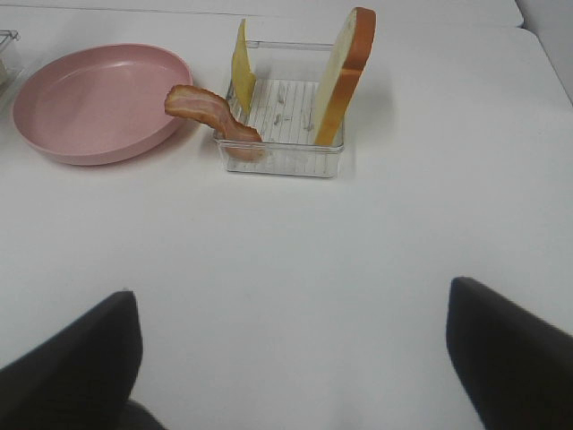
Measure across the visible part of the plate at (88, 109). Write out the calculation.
Real size ≈ 19.5 cm
Edges: (16, 126), (191, 83)
Size in the image = √((191 - 16)² + (126 - 83)²) = 180 px
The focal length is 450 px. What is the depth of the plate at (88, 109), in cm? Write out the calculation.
Depth = focal length · real size / size in the image = 450 · 19.5 / 180 = 48.8 cm
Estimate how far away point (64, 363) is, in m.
0.083
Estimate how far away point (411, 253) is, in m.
0.404
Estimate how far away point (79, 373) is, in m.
0.088
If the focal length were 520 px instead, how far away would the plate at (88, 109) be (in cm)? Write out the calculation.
Depth = focal length · real size / size in the image = 520 · 19.5 / 180 = 56.3 cm
